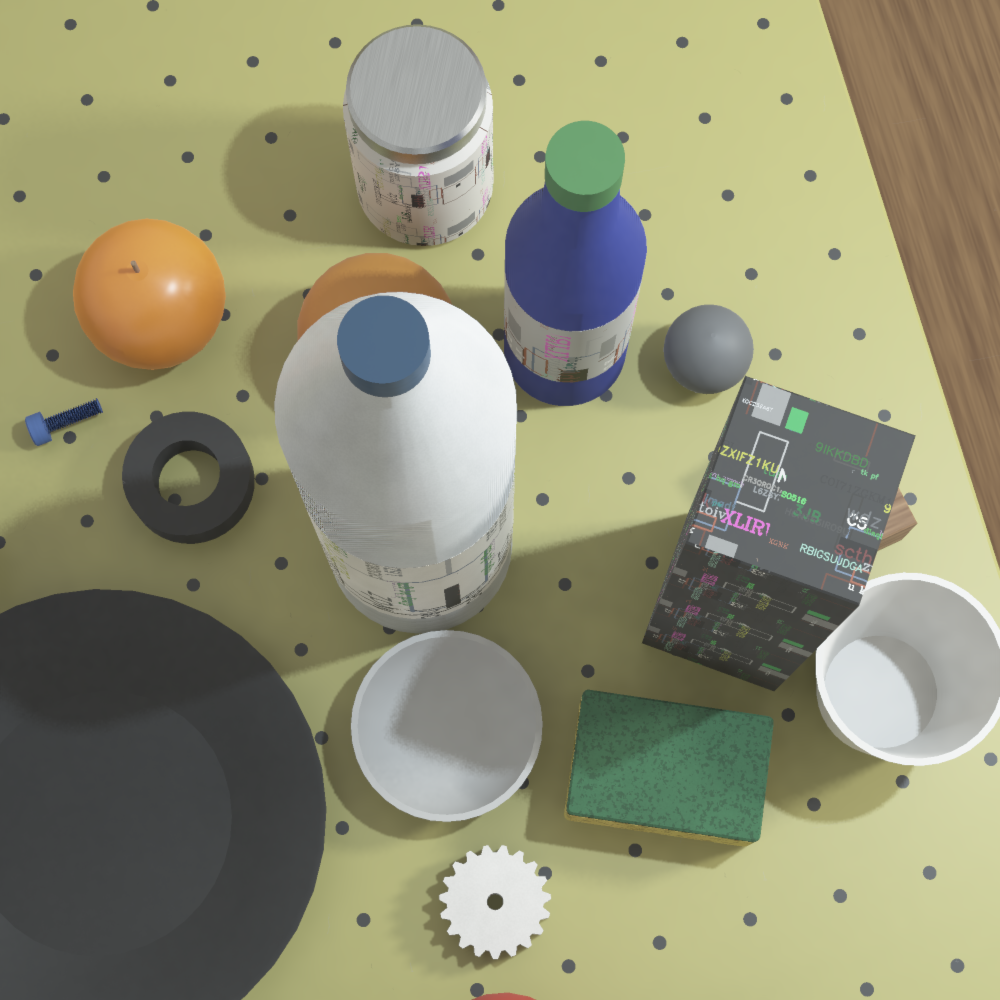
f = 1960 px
Operator: Has the box near (778, 535) got more than 41 centimeters of space between it and the camera? Answer in JSON.
Robot: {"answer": true}
Operator: What's the depth to the bowl near (446, 725) in cm? Answer in JSON.
Robot: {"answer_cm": 91.3}
Operator: Please compare the bottle near (404, 456) and the jar near (420, 134) and say which is nearer to the camera. Answer in JSON.
Robot: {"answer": "bottle"}
Operator: how far apart the point at (198, 361) and the box near (778, 535)
Report lengths in cm. Answer in JSON.
Robot: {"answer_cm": 36.1}
